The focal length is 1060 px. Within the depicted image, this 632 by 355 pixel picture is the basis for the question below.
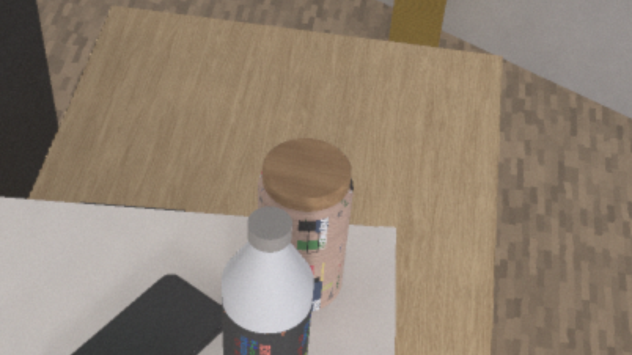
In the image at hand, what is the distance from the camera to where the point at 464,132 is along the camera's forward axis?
1.747m

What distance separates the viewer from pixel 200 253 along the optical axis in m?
0.939

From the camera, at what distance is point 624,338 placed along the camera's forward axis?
7.734 feet

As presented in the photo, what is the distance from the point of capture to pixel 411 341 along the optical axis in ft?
4.745

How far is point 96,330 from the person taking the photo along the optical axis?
2.866 feet

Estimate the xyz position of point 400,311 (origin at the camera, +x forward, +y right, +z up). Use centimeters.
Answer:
(148.1, 11.9, -19.0)

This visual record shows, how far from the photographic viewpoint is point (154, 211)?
971 millimetres

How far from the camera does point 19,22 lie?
188.6cm

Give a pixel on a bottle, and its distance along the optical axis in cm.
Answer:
(266,319), 72.5 cm

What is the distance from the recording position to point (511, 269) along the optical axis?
97.64 inches

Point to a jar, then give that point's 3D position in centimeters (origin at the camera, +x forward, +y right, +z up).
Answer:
(312,206), at (80.1, -0.3, -2.2)
